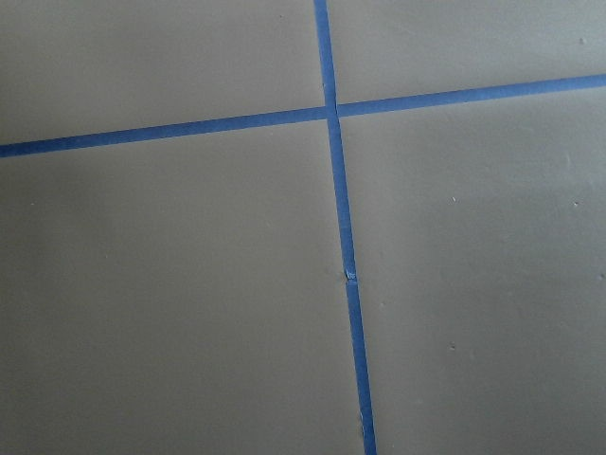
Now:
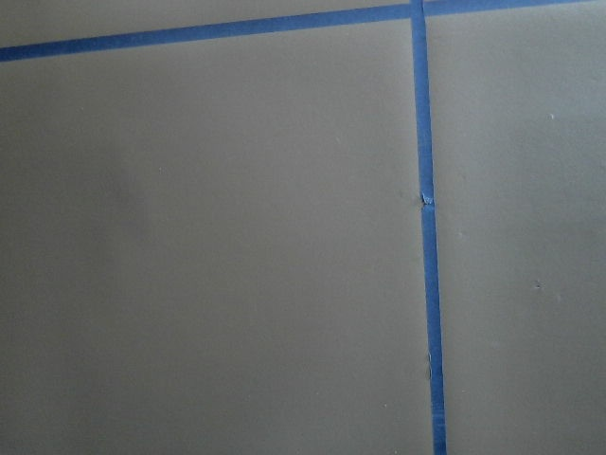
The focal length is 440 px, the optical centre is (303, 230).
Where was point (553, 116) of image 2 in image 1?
[455, 198]
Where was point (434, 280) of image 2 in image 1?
[361, 346]
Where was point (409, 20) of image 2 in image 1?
[325, 120]
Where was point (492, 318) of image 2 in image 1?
[415, 379]
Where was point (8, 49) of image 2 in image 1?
out of view
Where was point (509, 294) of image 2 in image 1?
[428, 356]
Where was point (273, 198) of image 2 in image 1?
[212, 279]
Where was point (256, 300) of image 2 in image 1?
[200, 373]
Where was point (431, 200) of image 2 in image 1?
[353, 275]
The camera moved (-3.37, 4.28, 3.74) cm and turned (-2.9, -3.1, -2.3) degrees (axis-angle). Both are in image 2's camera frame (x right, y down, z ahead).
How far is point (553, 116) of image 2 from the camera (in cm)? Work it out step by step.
Same point in image 1: (455, 198)
Lens distortion: small
Without the rotation = (455, 198) rotated by (2.9, 3.1, 2.3) degrees = (485, 181)
Disparity in x = 485 - 553 = -68 px
Pixels from centre = 485 - 303 = 182 px
Depth = (focal length * move right - pixels from centre * move ahead) / disparity = (440 * (-3.37) - 182 * 3.74) / (-68) = (-1482.8 - 680.68) / (-68) = -2163.48 / (-68) = 31.8 cm
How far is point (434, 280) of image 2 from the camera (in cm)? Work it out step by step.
Same point in image 1: (361, 346)
Lens distortion: small
Without the rotation = (361, 346) rotated by (2.9, 3.1, 2.3) degrees = (380, 326)
Disparity in x = 380 - 434 = -54 px
Pixels from centre = 380 - 303 = 77 px
Depth = (focal length * move right - pixels from centre * move ahead) / disparity = (440 * (-3.37) - 77 * 3.74) / (-54) = (-1482.8 - 287.98) / (-54) = -1770.78 / (-54) = 32.8 cm
